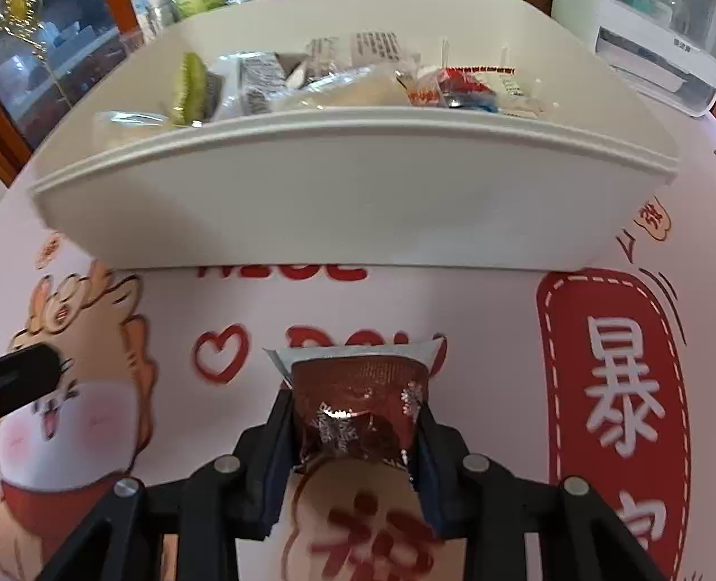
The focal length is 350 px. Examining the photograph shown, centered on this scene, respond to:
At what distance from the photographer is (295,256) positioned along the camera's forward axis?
0.518 ft

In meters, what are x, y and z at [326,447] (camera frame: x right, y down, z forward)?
(-0.010, 0.050, 0.101)

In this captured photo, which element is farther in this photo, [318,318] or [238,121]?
[318,318]

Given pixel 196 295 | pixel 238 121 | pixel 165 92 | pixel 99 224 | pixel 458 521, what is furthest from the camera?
pixel 165 92

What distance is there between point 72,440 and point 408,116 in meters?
0.220

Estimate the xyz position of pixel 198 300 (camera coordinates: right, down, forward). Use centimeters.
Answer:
(-8.2, 0.4, 16.6)

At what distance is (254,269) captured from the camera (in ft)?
0.565

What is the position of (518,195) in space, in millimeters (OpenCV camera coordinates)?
(57, -34, 110)

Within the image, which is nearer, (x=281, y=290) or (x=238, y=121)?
(x=238, y=121)

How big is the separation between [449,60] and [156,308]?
1.025 feet

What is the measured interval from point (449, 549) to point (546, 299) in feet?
0.400

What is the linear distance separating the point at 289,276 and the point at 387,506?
115mm

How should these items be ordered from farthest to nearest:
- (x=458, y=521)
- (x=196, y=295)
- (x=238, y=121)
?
(x=196, y=295) > (x=238, y=121) > (x=458, y=521)

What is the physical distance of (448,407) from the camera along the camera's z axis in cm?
13.2

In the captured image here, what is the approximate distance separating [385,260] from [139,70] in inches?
9.75

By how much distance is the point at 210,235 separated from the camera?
0.144 m

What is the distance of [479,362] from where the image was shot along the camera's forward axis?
0.460 feet

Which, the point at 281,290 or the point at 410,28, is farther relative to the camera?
the point at 410,28

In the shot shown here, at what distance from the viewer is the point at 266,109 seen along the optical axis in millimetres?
181

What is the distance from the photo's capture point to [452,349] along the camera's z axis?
0.472ft

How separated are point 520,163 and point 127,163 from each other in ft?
0.443

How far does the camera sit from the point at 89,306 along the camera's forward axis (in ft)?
0.560

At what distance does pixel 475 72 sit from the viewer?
0.236 meters
